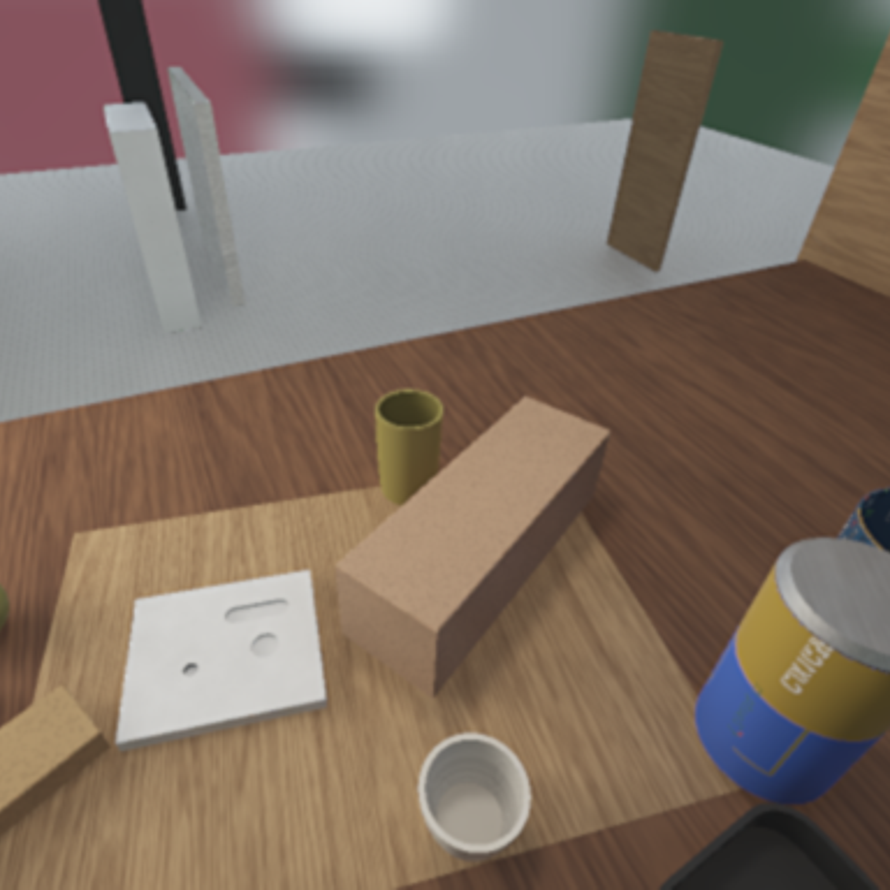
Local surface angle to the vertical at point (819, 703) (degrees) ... 0
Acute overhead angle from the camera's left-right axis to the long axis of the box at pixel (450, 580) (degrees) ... 54
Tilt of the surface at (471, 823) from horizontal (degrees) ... 0
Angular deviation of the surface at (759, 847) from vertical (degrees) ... 90
